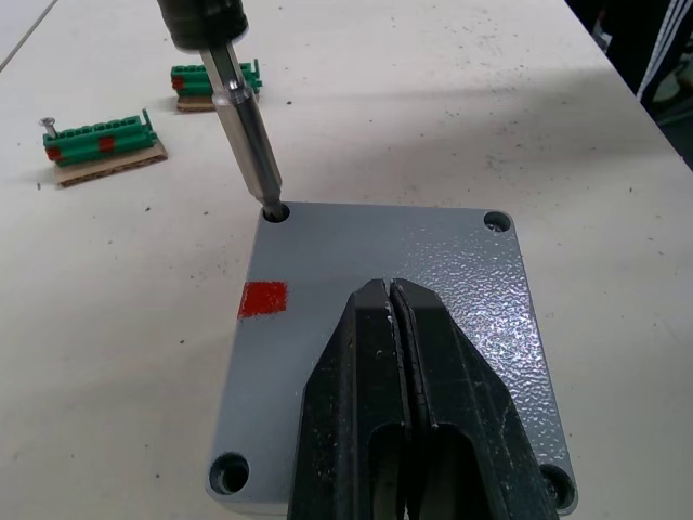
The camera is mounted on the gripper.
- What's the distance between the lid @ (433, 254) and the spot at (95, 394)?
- 12.0 centimeters
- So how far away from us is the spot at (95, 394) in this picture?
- 14.0 centimeters
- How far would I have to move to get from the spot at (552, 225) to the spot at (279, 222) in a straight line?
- 12.8 centimeters
